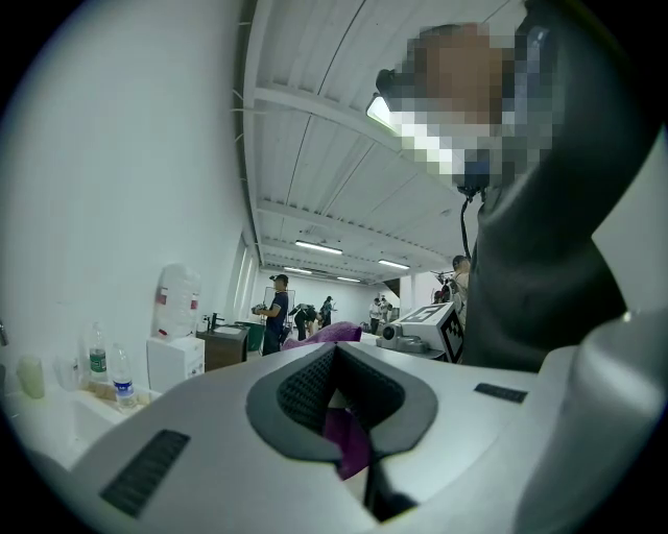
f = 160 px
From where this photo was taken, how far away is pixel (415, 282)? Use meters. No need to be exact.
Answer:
The depth is 4.91 meters.
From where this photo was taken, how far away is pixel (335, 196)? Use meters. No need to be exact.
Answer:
The depth is 2.53 meters.
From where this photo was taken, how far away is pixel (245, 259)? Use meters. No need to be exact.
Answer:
The depth is 4.10 meters.
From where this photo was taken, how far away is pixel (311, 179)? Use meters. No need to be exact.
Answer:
The depth is 2.21 meters.
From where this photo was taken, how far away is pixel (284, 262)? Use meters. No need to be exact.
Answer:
The depth is 4.97 meters.
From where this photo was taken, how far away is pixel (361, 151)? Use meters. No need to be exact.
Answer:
The depth is 1.66 meters.
